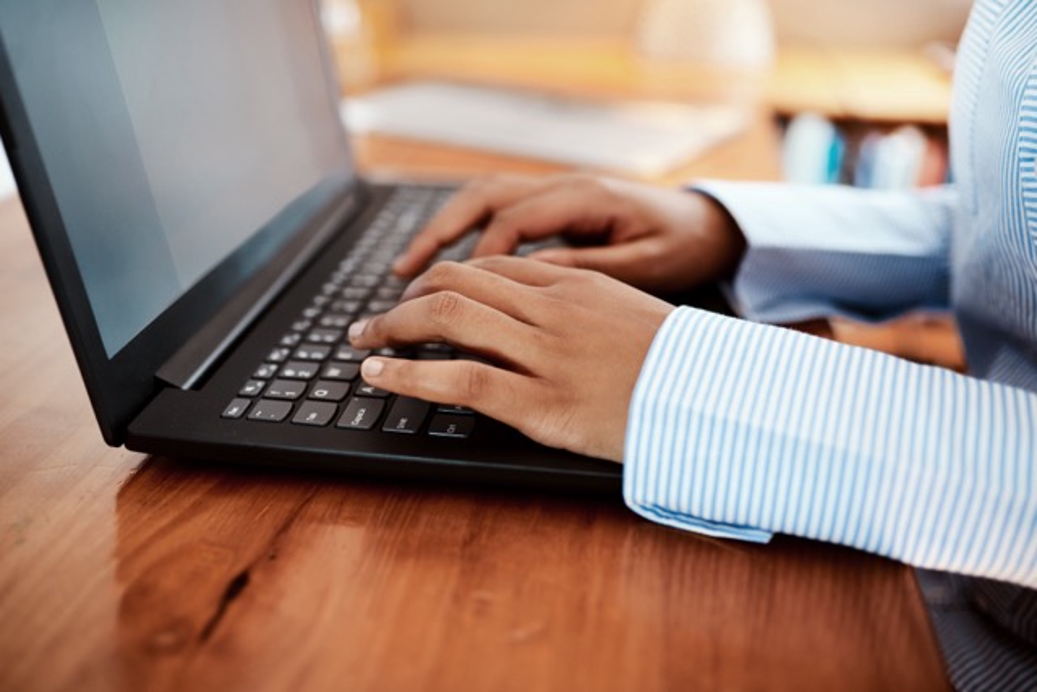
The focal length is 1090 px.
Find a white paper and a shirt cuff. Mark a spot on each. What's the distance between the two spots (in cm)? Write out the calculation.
White paper: pixel (546, 123), depth ≈ 118.7 cm
Shirt cuff: pixel (665, 448), depth ≈ 55.3 cm
Gap in the image plane ≈ 29.8 cm
Depth gap = 118.7 - 55.3 = 63.4 cm
Distance = √(gap in the image plane² + depth gap²) = √(29.8² + 63.4²) = 70.1 cm
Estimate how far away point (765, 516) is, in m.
0.544
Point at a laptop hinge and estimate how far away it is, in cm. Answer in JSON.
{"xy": [251, 300], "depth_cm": 69.8}
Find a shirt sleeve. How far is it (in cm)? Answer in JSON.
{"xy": [838, 250], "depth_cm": 80.4}
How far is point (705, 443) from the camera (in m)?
0.558
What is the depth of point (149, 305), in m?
0.607
